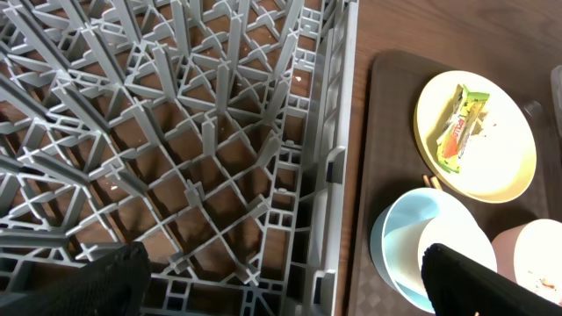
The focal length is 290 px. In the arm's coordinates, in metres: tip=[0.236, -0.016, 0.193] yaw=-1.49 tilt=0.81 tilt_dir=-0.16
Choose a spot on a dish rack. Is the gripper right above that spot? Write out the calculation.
Dish rack: pixel (176, 101)
Spot straight below the gripper: (232, 254)
Gap right in the image ≈ -0.069 m
Gap up in the image ≈ 0.154 m
Image right, in the arm's axes = (cos(yaw), sin(yaw)) = (cos(-1.49), sin(-1.49)) = (0.081, -0.997)
Image up, in the arm's axes = (-sin(yaw), cos(yaw)) = (0.997, 0.081)
Move = gap right * image right + gap up * image up = -0.069 * (0.081, -0.997) + 0.154 * (0.997, 0.081) = (0.148, 0.081) m
Target = tip + move = (0.236, -0.016) + (0.148, 0.081) = (0.384, 0.065) m
Length of the move = sqrt(0.148^2 + 0.081^2) = 0.169 m
Lined up (within 0.02 m)? 0.169 >= 0.02, so no
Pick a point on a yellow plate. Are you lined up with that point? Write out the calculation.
Yellow plate: pixel (493, 180)
Spot straight below the gripper: (232, 254)
Gap right in the image ≈ 0.334 m
Gap up in the image ≈ 0.094 m
Image right, in the arm's axes = (cos(yaw), sin(yaw)) = (cos(-1.49), sin(-1.49)) = (0.081, -0.997)
Image up, in the arm's axes = (-sin(yaw), cos(yaw)) = (0.997, 0.081)
Move = gap right * image right + gap up * image up = 0.334 * (0.081, -0.997) + 0.094 * (0.997, 0.081) = (0.121, -0.325) m
Target = tip + move = (0.236, -0.016) + (0.121, -0.325) = (0.357, -0.341) m
Length of the move = sqrt(0.121^2 + (-0.325)^2) = 0.347 m
Lined up (within 0.02 m)? 0.347 >= 0.02, so no
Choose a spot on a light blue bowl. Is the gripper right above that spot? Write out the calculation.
Light blue bowl: pixel (424, 203)
Spot straight below the gripper: (232, 254)
Gap right in the image ≈ 0.203 m
Gap up in the image ≈ 0.055 m
Image right, in the arm's axes = (cos(yaw), sin(yaw)) = (cos(-1.49), sin(-1.49)) = (0.081, -0.997)
Image up, in the arm's axes = (-sin(yaw), cos(yaw)) = (0.997, 0.081)
Move = gap right * image right + gap up * image up = 0.203 * (0.081, -0.997) + 0.055 * (0.997, 0.081) = (0.071, -0.198) m
Target = tip + move = (0.236, -0.016) + (0.071, -0.198) = (0.307, -0.214) m
Length of the move = sqrt(0.071^2 + (-0.198)^2) = 0.210 m
Lined up (within 0.02 m)? 0.210 >= 0.02, so no
